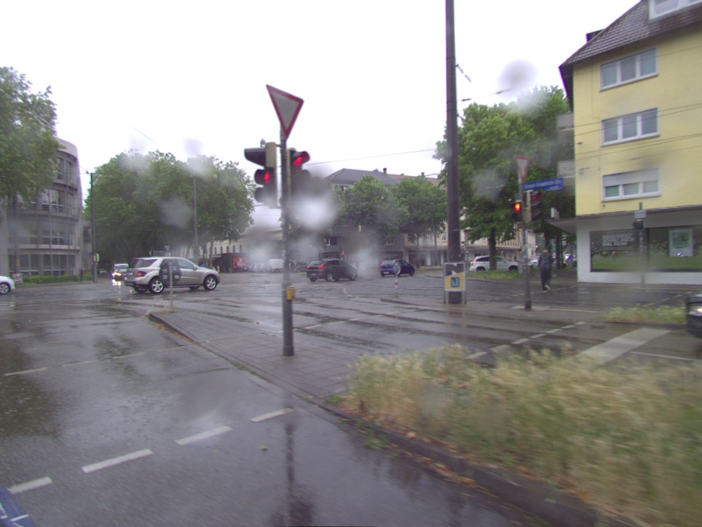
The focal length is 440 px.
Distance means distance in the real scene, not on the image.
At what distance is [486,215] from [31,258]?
2032 inches

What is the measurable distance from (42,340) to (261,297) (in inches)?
398

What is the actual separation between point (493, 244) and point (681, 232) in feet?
46.5

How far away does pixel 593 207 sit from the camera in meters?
23.2

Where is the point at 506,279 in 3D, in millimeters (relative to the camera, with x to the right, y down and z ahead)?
(10275, 1058, 29527)

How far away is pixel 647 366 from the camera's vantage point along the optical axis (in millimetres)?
19157

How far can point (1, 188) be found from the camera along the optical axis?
39487mm

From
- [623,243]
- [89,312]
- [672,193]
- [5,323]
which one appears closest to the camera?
[5,323]

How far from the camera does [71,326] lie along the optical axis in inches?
401

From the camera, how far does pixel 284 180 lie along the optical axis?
22.3 ft

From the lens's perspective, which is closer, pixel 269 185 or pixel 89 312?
pixel 269 185

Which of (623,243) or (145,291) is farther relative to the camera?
(623,243)

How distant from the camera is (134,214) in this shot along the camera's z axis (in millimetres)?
70721

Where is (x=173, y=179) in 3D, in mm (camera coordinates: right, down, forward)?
(-28507, -13102, 69092)

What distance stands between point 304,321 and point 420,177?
6725 centimetres

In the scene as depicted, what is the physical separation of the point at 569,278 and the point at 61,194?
192 feet

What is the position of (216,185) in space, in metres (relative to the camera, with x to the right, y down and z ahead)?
(-20.54, -11.50, 66.00)

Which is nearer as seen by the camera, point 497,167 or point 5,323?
point 5,323

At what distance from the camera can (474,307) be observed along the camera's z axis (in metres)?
12.6

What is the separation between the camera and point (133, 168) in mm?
73810

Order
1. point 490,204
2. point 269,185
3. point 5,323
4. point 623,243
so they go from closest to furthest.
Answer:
point 269,185 → point 5,323 → point 623,243 → point 490,204

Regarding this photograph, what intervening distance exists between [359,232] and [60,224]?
128 ft

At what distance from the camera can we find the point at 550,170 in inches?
1516
